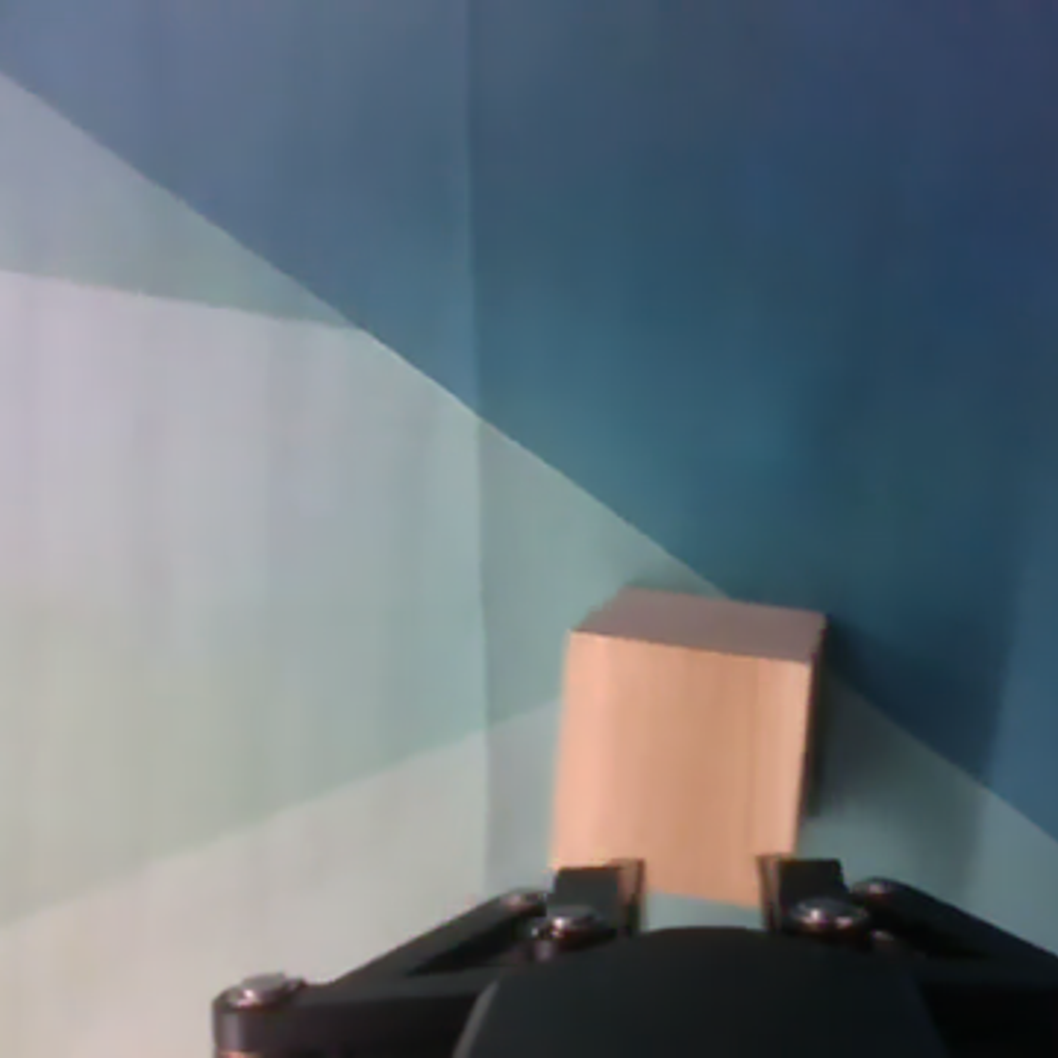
Teleop here, how wide is the block @ (689, 680) so I can set the jaws?
Options: 10.0 cm | 5.8 cm
-> 5.8 cm
What's the range from the camera to the block @ (689, 680)?
Options: 30.6 cm | 7.8 cm | 3.9 cm | 15.4 cm
-> 30.6 cm
